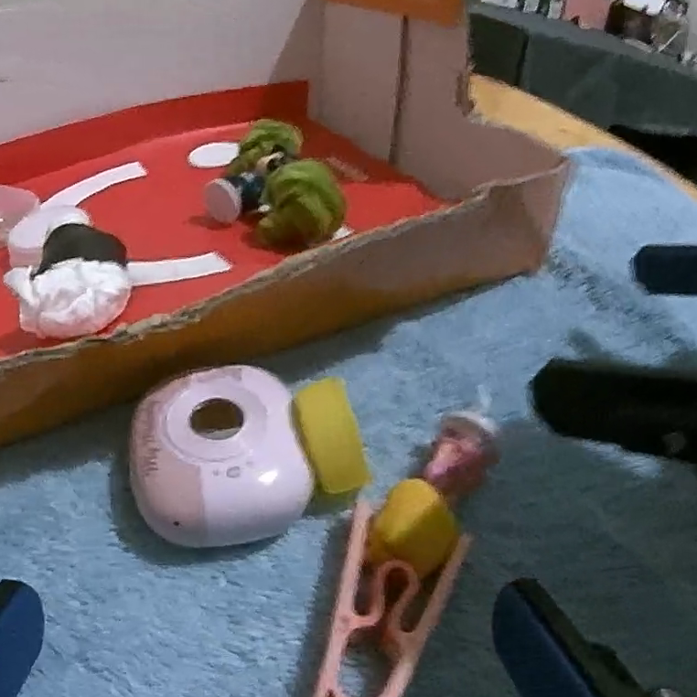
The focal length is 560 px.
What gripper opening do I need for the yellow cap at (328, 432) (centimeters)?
1.4 cm

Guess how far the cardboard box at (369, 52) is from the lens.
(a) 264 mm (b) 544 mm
(a)

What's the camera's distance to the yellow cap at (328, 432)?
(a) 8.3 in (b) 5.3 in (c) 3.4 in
(b)

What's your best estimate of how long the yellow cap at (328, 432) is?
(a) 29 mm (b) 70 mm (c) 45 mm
(a)

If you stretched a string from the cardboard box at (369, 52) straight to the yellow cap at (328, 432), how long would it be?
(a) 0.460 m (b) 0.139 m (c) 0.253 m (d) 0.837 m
(c)

